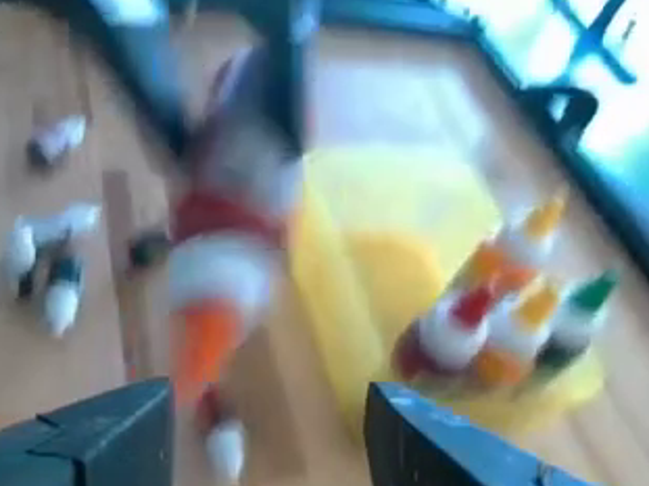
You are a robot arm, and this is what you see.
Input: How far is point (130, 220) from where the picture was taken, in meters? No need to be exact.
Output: Depth: 0.42 m.
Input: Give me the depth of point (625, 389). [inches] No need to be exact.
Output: Looks like 19 in.
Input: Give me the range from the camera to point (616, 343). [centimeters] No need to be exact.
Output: Looks like 50 cm.
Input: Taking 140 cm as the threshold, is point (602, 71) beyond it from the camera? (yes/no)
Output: yes
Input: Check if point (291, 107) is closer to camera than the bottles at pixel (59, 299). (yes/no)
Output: yes
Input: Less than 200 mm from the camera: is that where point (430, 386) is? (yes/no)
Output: no
